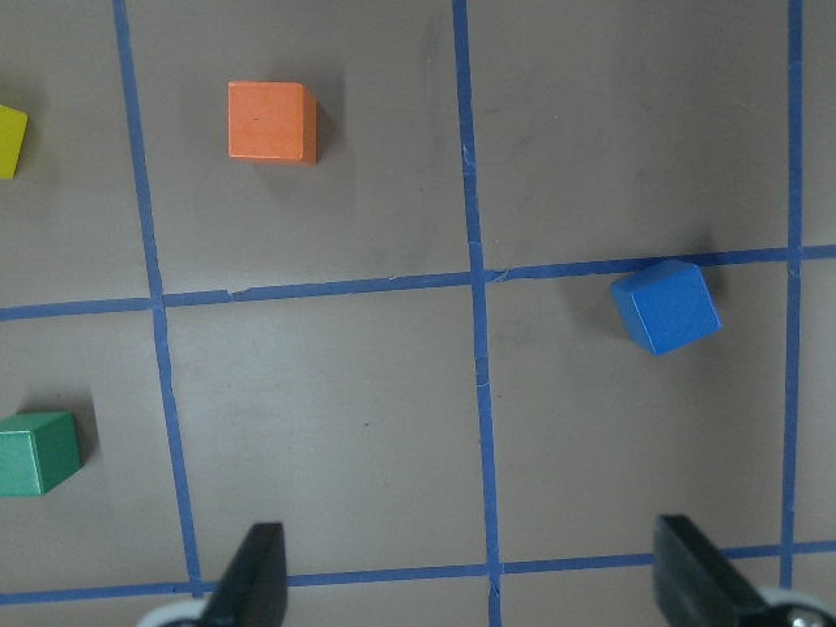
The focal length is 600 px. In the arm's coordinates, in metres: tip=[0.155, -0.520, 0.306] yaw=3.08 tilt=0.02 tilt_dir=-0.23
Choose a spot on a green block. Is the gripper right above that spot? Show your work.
Green block: pixel (39, 444)
Spot straight below the gripper: (447, 353)
Gap right in the image: about -0.297 m
Gap up in the image: about -0.058 m
Image right, in the arm's axes = (cos(yaw), sin(yaw)) = (cos(3.08), sin(3.08)) = (-0.998, 0.062)
Image up, in the arm's axes = (-sin(yaw), cos(yaw)) = (-0.062, -0.998)
Move = gap right * image right + gap up * image up = -0.297 * (-0.998, 0.062) + (-0.058) * (-0.062, -0.998) = (0.300, 0.039) m
Target = tip + move = (0.155, -0.520) + (0.300, 0.039) = (0.455, -0.481) m
Length of the move = sqrt(0.300^2 + 0.039^2) = 0.303 m
Lined up (within 0.02 m)? 0.303 >= 0.02, so no
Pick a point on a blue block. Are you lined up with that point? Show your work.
Blue block: pixel (666, 307)
Spot straight below the gripper: (447, 353)
Gap right in the image: about 0.148 m
Gap up in the image: about 0.038 m
Image right, in the arm's axes = (cos(yaw), sin(yaw)) = (cos(3.08), sin(3.08)) = (-0.998, 0.062)
Image up, in the arm's axes = (-sin(yaw), cos(yaw)) = (-0.062, -0.998)
Move = gap right * image right + gap up * image up = 0.148 * (-0.998, 0.062) + 0.038 * (-0.062, -0.998) = (-0.150, -0.029) m
Target = tip + move = (0.155, -0.520) + (-0.150, -0.029) = (0.005, -0.549) m
Length of the move = sqrt((-0.150)^2 + (-0.029)^2) = 0.153 m
Lined up (within 0.02 m)? 0.153 >= 0.02, so no
